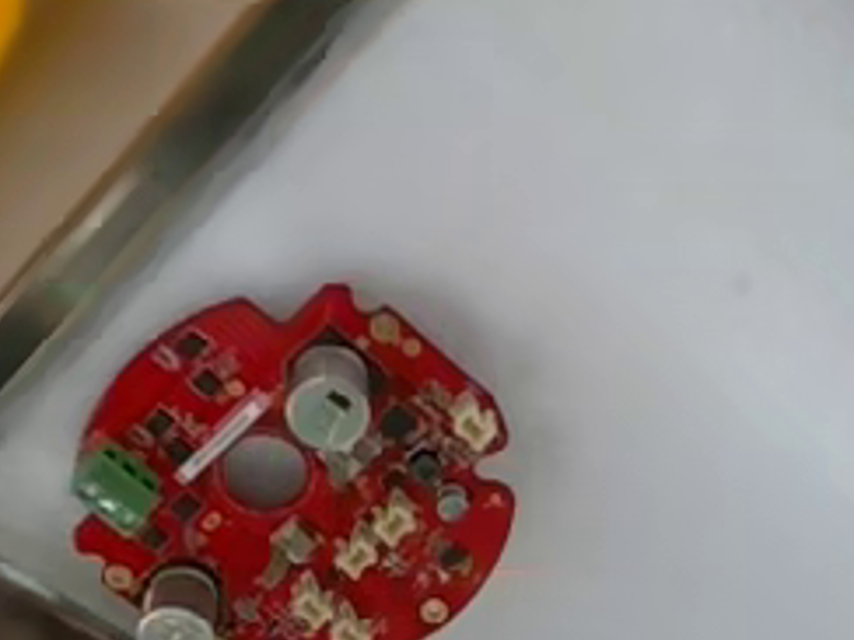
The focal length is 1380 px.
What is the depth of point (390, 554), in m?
0.292
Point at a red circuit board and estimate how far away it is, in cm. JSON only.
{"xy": [386, 543], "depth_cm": 29.1}
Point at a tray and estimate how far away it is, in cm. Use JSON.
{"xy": [799, 222], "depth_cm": 28.1}
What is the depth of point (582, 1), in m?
0.257
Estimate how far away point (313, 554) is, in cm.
29.4
